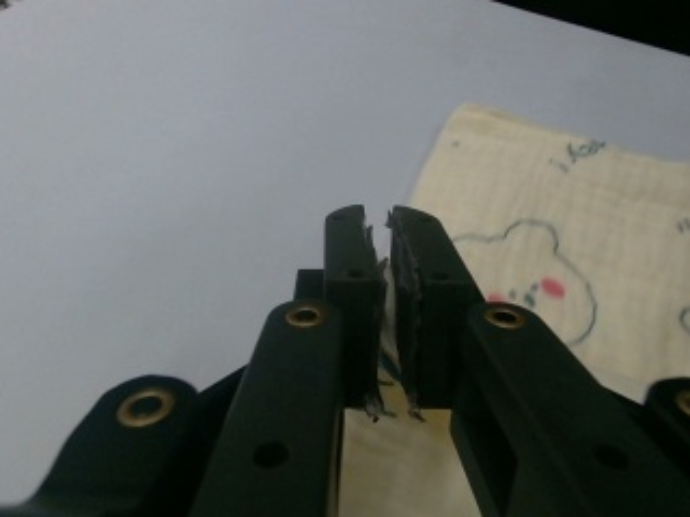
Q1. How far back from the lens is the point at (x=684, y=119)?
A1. 22.4 centimeters.

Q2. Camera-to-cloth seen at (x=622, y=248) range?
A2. 18.1 centimeters.

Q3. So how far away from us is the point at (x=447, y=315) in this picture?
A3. 8.3 centimeters.

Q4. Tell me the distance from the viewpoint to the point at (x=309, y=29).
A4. 26.9 centimeters.

